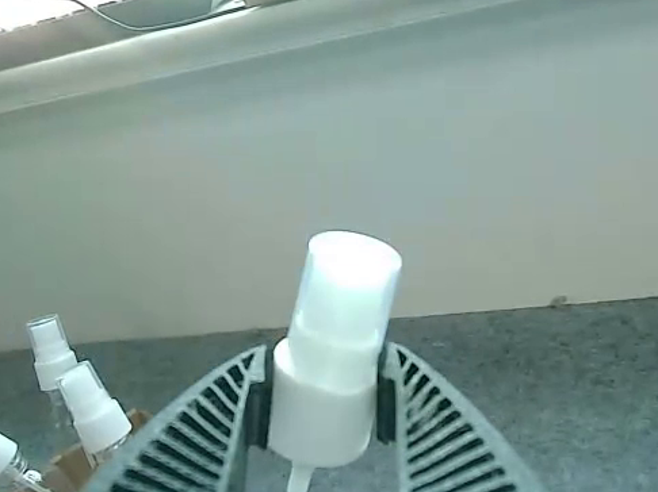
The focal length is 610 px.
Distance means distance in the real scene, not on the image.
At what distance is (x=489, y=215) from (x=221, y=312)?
263mm

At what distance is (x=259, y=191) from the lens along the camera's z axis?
0.494 m

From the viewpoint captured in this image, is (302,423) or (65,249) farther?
(65,249)

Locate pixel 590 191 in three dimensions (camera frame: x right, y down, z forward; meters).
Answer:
(0.187, -0.039, 0.430)

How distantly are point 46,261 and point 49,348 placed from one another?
25.8 cm

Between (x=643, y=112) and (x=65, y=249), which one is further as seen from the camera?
(x=65, y=249)

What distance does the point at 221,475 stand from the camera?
0.307 feet

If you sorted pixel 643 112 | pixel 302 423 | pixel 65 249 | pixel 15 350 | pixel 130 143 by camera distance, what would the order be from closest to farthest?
1. pixel 302 423
2. pixel 643 112
3. pixel 130 143
4. pixel 65 249
5. pixel 15 350

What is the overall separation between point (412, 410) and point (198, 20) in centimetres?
34.8

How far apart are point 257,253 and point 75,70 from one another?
0.198 meters

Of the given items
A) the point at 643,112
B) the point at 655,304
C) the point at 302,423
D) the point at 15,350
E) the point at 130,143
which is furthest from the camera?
the point at 15,350

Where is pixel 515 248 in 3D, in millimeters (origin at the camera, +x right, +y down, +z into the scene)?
(144, 2, 466)

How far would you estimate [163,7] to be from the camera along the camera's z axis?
401mm

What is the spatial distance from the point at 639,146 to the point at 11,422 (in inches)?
21.70

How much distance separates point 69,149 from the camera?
518mm

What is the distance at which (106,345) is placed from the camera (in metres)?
0.619

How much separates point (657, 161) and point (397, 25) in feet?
0.658

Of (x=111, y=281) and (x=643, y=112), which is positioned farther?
(x=111, y=281)

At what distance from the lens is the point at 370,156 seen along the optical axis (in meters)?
0.455

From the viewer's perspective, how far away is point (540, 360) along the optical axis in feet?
1.410

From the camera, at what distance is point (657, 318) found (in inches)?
17.05

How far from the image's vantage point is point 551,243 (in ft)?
1.499

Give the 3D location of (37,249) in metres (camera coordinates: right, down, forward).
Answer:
(-0.273, 0.003, 0.585)
